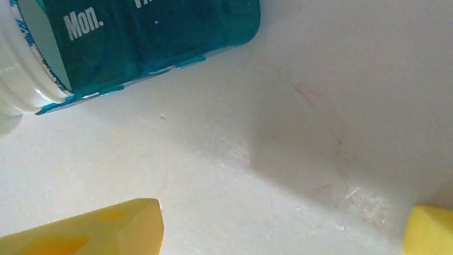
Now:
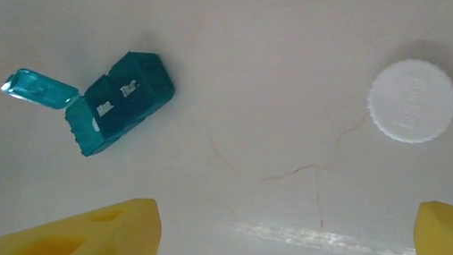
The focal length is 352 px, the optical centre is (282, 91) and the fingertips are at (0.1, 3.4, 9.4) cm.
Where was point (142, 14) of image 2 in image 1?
out of view
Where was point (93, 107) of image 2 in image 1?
[55, 13]
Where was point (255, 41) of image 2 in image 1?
out of view
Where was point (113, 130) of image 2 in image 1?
[95, 78]
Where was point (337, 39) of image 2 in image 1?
out of view
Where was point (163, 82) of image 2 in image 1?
out of view
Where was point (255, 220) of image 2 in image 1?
out of view
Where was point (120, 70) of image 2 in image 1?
out of view
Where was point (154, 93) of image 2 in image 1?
[220, 13]
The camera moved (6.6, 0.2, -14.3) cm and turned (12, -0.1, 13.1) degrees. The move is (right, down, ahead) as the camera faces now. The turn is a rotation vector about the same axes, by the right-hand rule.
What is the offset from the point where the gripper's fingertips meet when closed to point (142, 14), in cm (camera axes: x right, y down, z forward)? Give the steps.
Match in image 1: out of view, so can't triangulate
Estimated depth ≈ 24.8 cm
Right of the camera = (x − centre x) × depth / focal length = (142 − 282) × 24.8 / 352 = -9.9 cm
Down from the camera = (y − centre y) × depth / focal length = (14 − 91) × 24.8 / 352 = -5.4 cm
Offset = (right, down, depth) − fingertips = (-9.9, -5.4, 24.8) − (0.1, 3.4, 9.4) = (-10.0, -8.8, 15.4) cm
Would closing now pinch that exact spot? no
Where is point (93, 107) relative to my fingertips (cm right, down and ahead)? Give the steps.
Match in image 1: (55, 13)
Lens distortion: small
Corrected for the turn = (55, 13) rotated by (-12, 0.1, -13.1) degrees = (55, 140)
Parallax in x = 55 − 93 = -38 px
Pixels from centre = 55 − 282 = -227 px
Depth = (focal length × move right − pixels from centre × move ahead) / parallax = (352 × 6.6 − (-227) × (-14.3)) / (-38) = (2323.2 − 3246.1) / (-38) = -922.9 / (-38) = 24.3 cm
Right of the camera ≈ -13.2 cm
Down from the camera ≈ 1.2 cm
Offset = (right, down, depth) − fingertips = (-13.2, 1.2, 24.3) − (0.1, 3.4, 9.4) = (-13.3, -2.2, 14.9) cm
Would closing now pinch that exact spot? no
